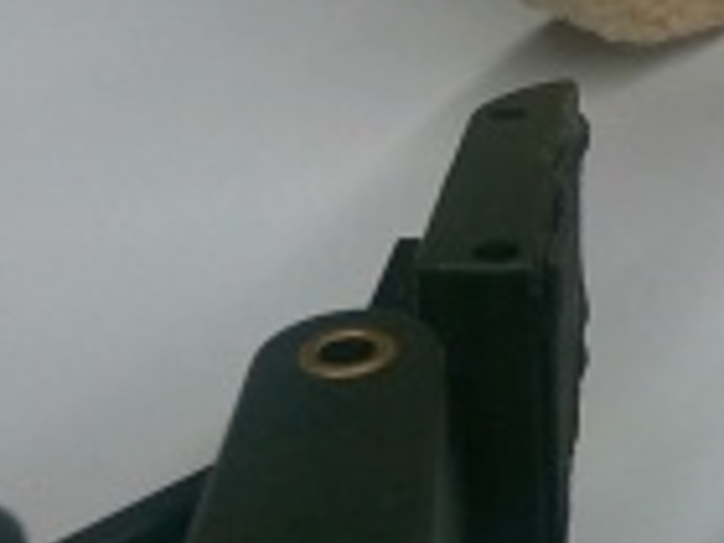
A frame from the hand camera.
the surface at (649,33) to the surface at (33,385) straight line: 0.11 m
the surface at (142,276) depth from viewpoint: 0.17 m
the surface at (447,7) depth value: 0.21 m
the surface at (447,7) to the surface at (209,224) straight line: 0.06 m
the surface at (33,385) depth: 0.16 m
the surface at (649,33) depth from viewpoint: 0.18 m
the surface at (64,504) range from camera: 0.16 m
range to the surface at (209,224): 0.18 m
